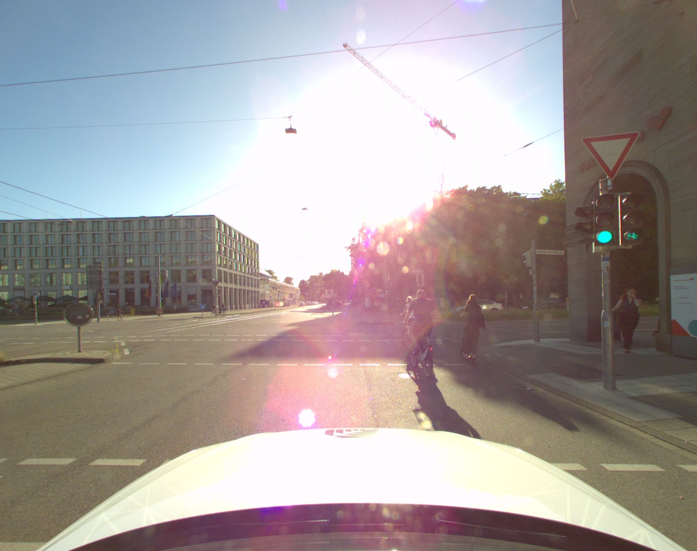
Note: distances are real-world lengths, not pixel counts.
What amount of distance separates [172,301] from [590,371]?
86.9 metres

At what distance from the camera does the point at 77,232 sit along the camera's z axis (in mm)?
80232

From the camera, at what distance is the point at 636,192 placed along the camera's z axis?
5.42 m

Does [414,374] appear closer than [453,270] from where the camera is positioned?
Yes

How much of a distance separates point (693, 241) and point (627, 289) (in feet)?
5.22

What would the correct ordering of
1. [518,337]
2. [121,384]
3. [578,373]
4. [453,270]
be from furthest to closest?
[453,270] → [518,337] → [578,373] → [121,384]

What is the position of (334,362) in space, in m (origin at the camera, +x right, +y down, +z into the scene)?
(-0.35, 2.20, 8.31)

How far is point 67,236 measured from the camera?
80.4 metres

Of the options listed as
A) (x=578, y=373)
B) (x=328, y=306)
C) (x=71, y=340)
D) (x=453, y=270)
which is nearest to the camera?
(x=578, y=373)

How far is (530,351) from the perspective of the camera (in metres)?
9.05

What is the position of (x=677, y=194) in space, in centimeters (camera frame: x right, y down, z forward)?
(745, -179, 767)

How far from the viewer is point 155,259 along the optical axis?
263 ft

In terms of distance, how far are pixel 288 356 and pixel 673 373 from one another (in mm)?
8309

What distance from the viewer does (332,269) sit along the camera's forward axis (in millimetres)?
77610

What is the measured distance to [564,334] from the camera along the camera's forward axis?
1369 cm

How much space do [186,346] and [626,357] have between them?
12554 millimetres

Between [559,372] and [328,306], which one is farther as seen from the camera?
[328,306]

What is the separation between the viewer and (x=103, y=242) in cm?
8000

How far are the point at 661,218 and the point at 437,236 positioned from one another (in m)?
34.5

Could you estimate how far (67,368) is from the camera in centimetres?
746

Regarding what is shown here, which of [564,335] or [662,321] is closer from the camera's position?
[662,321]

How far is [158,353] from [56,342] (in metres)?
7.47

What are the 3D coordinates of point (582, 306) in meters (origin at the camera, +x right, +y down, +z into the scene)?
(7.51, 0.98, 10.58)
